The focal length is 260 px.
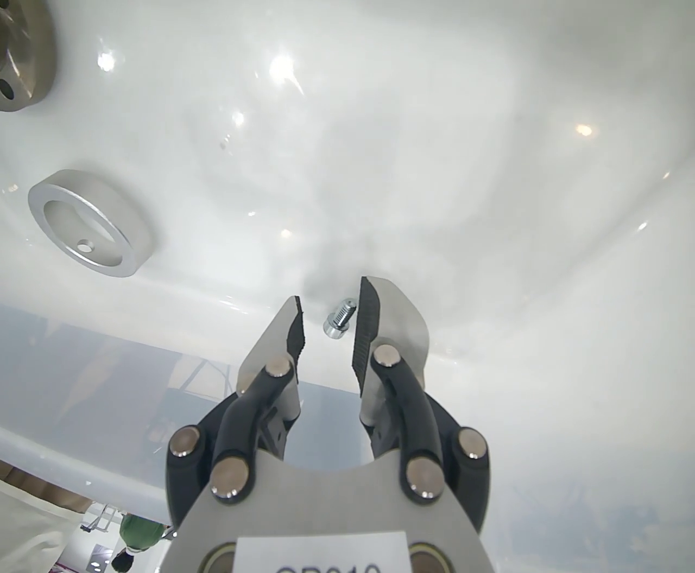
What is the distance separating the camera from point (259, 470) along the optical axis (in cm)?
6.1

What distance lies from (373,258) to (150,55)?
9.9 cm

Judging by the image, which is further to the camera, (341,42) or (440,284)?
(440,284)

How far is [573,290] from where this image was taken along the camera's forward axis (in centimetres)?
10.4

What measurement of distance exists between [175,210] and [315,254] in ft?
0.208

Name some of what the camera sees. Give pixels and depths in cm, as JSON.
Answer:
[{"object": "loose bolt", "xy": [339, 319], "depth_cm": 14.1}]

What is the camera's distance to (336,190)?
9.1 centimetres

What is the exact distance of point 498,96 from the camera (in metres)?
0.063

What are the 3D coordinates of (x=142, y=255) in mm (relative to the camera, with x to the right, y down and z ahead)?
(-94, -15, 121)

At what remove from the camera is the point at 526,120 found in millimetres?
65

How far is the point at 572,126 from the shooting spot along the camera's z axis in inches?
2.51

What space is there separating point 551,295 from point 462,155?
0.078 meters

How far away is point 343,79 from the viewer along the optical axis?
0.067 metres

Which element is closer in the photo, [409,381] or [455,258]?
[409,381]

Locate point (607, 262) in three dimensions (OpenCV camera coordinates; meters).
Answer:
(0.101, -0.009, 0.091)

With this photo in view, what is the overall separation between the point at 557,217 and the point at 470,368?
109 mm

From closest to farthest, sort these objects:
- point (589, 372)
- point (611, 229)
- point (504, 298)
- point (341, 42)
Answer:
point (341, 42)
point (611, 229)
point (504, 298)
point (589, 372)

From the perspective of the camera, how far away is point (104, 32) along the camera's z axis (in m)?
0.064
